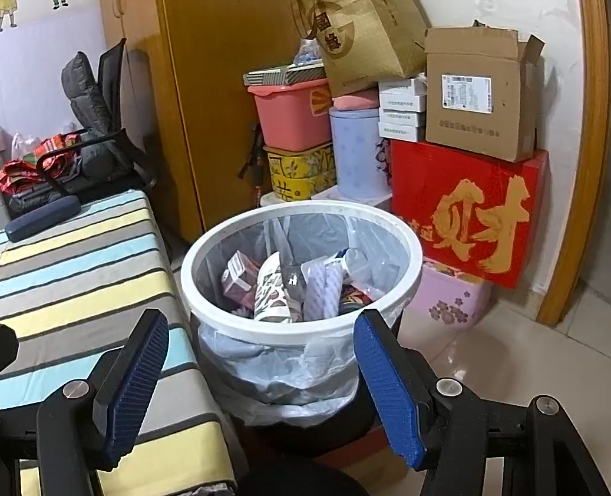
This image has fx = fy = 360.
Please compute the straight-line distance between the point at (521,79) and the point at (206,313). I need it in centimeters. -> 68.0 cm
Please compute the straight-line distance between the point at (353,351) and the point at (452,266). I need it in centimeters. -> 72.8 cm
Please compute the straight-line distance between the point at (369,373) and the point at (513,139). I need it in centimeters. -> 68.8 cm
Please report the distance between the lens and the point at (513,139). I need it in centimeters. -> 60.9 cm
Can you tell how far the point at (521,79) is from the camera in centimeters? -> 55.2 cm
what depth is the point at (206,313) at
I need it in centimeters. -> 28.2 cm
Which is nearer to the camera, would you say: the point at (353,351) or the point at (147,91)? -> the point at (353,351)
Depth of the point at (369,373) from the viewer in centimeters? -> 10.4 cm
